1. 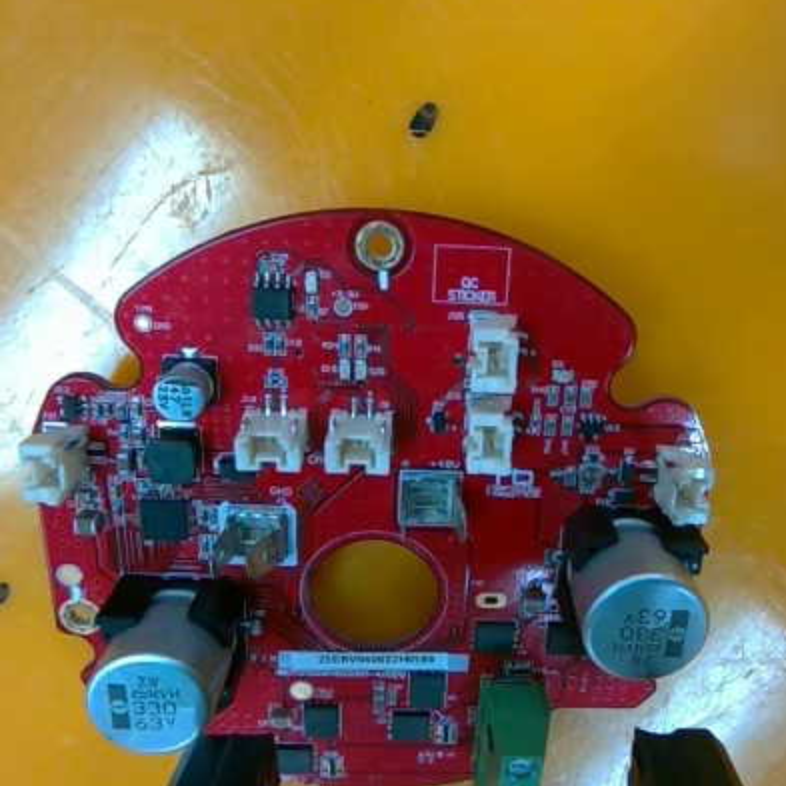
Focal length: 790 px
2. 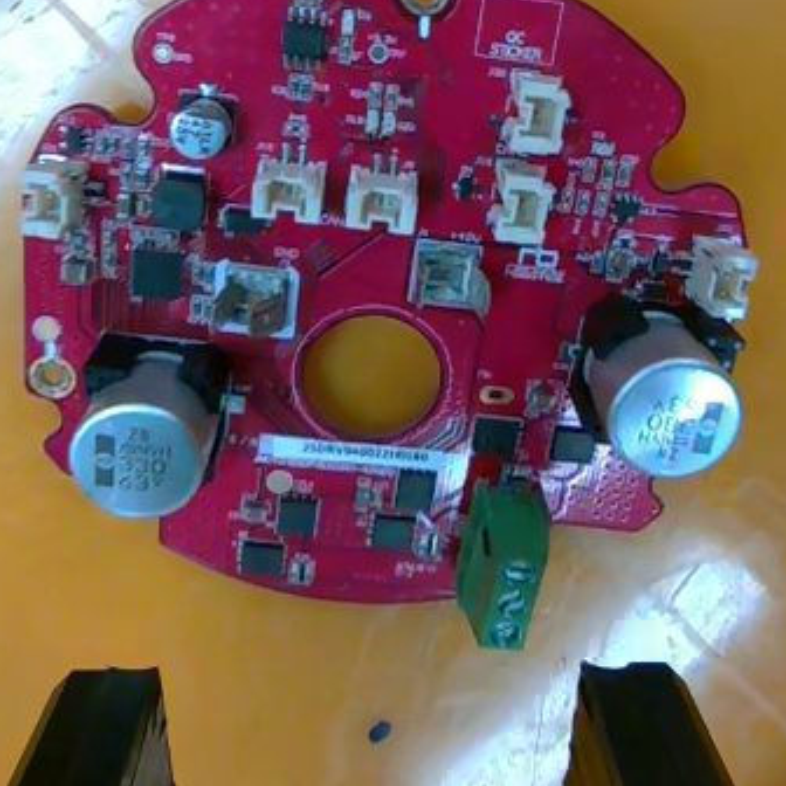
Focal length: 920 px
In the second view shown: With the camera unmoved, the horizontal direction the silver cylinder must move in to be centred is right.
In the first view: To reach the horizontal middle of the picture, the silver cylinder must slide left.
